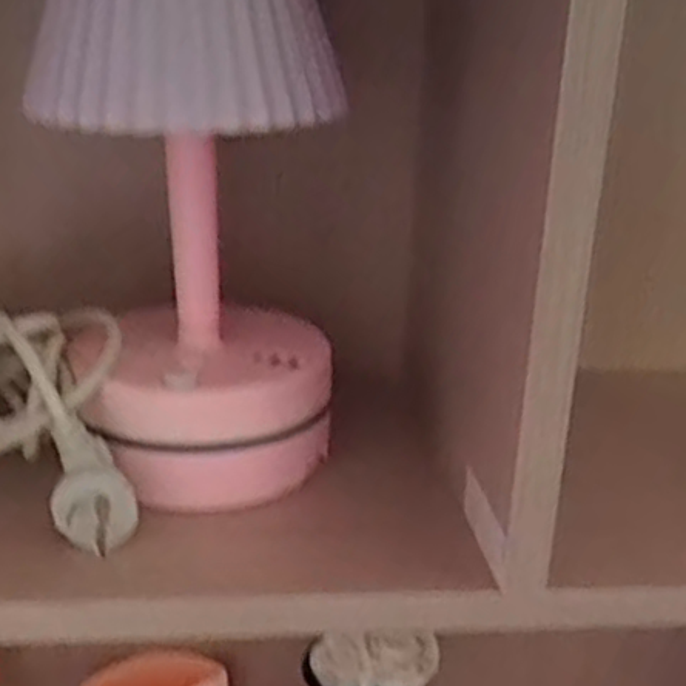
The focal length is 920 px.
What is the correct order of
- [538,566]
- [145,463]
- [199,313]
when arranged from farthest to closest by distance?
[199,313] > [145,463] > [538,566]

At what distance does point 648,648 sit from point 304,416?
0.631m

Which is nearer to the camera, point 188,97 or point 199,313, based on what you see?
point 188,97

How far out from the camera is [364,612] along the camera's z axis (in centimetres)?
34.7

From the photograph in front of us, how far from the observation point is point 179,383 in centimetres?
39.2

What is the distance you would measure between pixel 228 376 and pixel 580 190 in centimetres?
17.6

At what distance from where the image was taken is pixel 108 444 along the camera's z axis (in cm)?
39.5

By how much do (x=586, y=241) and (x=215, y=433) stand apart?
0.173 m

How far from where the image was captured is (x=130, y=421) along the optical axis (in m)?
0.390

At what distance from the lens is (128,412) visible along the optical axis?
15.35 inches

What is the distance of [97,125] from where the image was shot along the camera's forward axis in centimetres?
34.7

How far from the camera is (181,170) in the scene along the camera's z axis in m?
0.407

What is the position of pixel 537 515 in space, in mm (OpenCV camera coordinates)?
(74, 66, 350)

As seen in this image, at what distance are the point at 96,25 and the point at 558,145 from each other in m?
0.176

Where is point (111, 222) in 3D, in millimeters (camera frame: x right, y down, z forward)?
(-138, -71, 549)

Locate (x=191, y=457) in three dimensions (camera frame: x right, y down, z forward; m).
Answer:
(-0.065, 0.049, 0.391)

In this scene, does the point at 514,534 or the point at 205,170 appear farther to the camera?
the point at 205,170

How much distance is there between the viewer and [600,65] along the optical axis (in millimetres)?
300

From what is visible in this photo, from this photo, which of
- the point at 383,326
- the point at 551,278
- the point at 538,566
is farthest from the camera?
the point at 383,326

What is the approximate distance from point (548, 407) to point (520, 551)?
59mm

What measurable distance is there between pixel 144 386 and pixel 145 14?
147 millimetres

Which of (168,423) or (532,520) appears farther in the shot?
(168,423)

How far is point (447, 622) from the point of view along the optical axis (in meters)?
0.352
